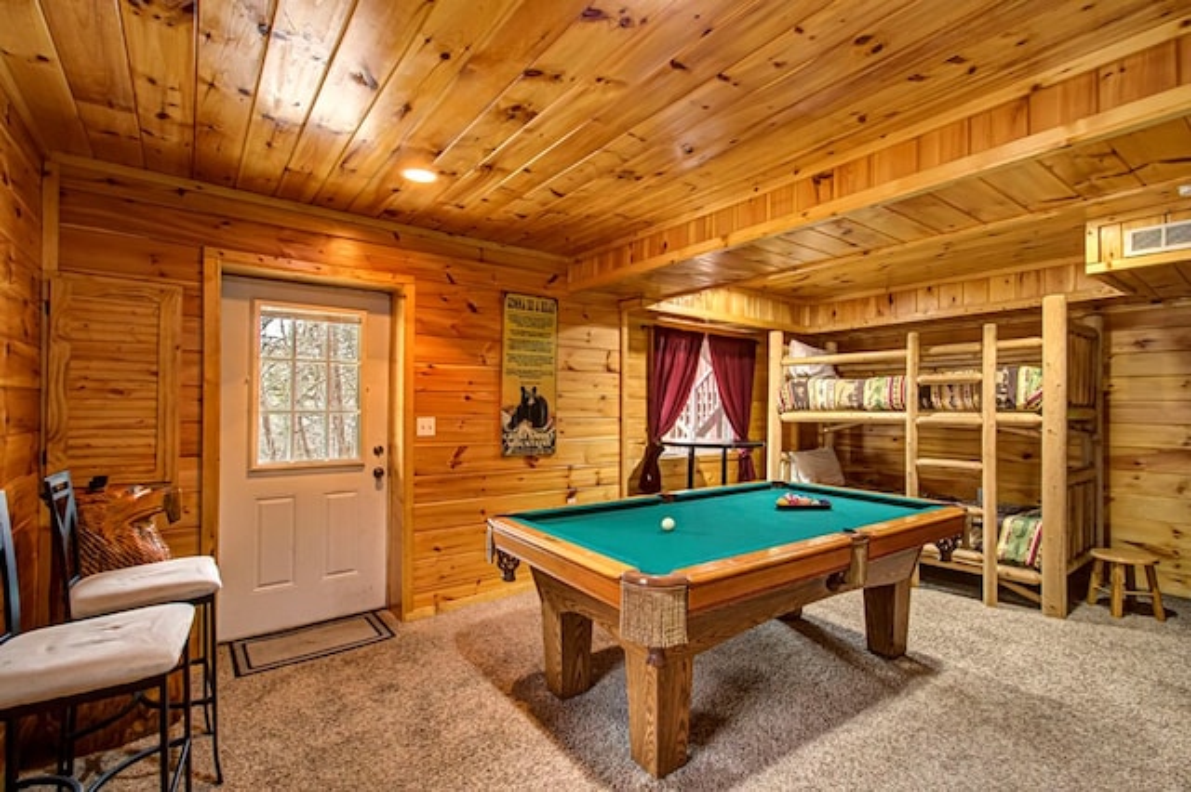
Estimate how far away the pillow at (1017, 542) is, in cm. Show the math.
Endpoints: (1021, 512), (1021, 566)
True size: about 35.4 cm
Apparent size = 566 - 512 = 54 px
Focal length: about 560 px
Depth = focal length * true size / apparent size = 560 * 35.4 / 54 = 367.1 cm
